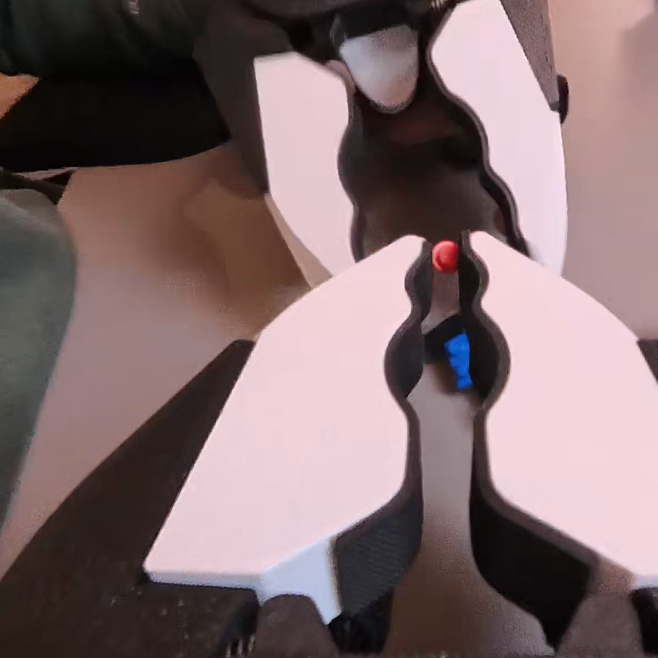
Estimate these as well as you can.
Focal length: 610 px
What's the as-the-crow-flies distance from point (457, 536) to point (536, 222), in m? 0.091 metres
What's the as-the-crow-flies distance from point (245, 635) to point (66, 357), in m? 0.228 metres
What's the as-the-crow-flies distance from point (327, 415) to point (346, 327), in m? 0.020 metres
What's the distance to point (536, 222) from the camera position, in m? 0.166 metres
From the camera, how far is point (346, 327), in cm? 10.0 centimetres
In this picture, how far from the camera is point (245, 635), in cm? 6.6 centimetres
